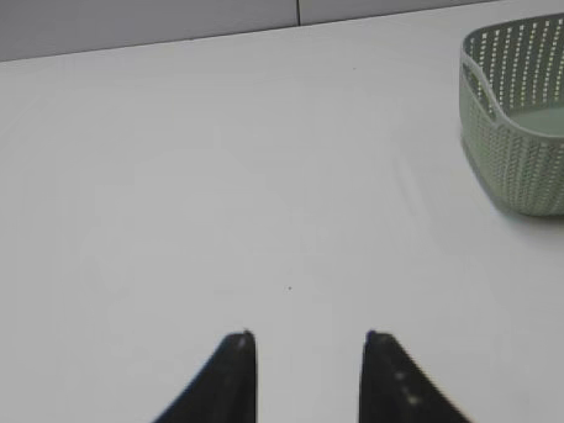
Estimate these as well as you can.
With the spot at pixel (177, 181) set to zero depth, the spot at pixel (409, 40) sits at 15.0 centimetres.
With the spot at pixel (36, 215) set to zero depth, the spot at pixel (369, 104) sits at 8.5 centimetres.
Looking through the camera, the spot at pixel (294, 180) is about 49.0 centimetres away.
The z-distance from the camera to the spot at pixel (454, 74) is 58.9 centimetres.
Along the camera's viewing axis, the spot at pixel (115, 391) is 36.3 centimetres out.
